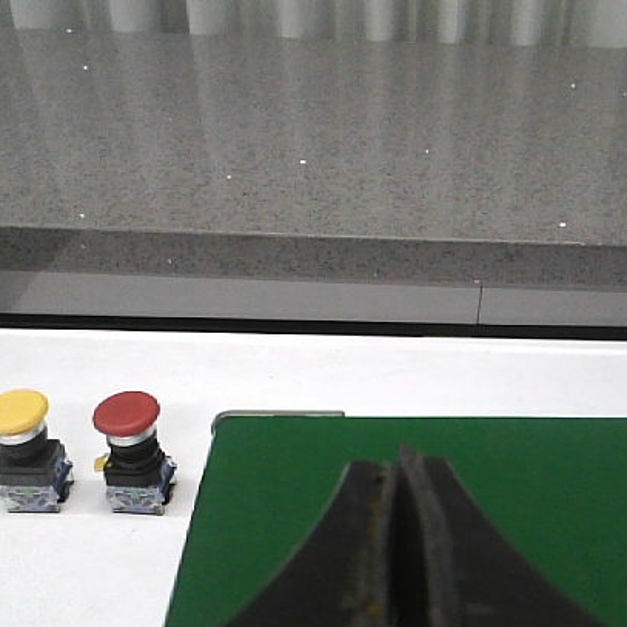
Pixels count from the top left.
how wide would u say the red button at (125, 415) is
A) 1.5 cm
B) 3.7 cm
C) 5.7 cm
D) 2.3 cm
B
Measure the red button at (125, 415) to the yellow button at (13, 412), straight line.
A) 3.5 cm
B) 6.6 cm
B
